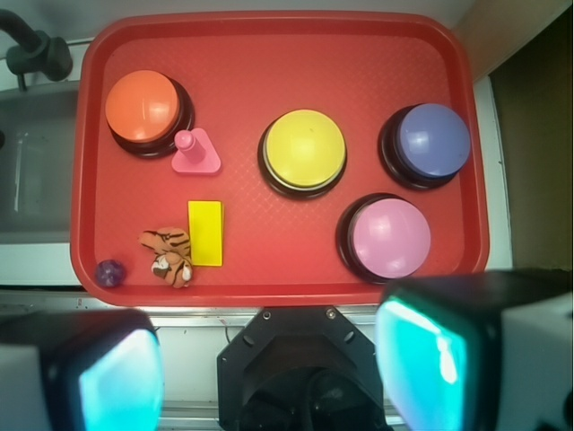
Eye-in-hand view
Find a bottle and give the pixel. Not found
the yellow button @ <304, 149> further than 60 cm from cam No
